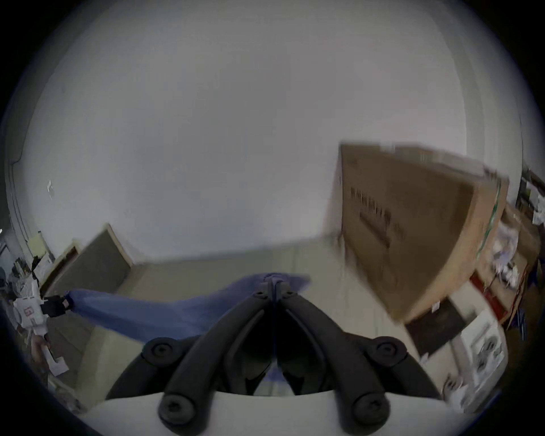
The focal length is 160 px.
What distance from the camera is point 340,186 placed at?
2.416 ft

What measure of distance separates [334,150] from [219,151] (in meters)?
0.51

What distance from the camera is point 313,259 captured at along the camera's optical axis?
0.69m

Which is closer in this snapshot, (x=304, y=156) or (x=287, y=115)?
(x=287, y=115)

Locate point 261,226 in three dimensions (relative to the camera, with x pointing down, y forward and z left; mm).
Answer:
(43, 820, 58)

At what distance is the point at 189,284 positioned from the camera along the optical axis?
0.66 m

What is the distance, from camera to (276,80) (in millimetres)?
494

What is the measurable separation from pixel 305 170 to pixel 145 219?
918 mm

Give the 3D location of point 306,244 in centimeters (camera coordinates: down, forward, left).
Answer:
(13.3, 79.1, -17.2)

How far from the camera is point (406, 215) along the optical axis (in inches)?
12.61

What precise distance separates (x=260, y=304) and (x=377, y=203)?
517 millimetres

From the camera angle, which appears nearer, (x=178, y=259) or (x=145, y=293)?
(x=145, y=293)

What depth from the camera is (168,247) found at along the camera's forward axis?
0.85 metres

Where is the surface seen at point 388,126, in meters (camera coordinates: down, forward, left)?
(-0.461, 0.583, -0.581)

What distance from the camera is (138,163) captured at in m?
0.60

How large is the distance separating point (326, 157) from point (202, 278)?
0.81 meters

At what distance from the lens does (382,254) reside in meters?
0.45

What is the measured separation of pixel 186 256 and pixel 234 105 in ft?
2.79

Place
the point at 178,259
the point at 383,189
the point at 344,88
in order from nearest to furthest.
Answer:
the point at 383,189
the point at 344,88
the point at 178,259

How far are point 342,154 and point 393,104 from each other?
43.3 centimetres

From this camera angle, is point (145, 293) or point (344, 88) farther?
point (145, 293)

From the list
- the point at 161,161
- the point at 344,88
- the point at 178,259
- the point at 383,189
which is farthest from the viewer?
the point at 178,259

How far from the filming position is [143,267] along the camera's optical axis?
2.706 feet
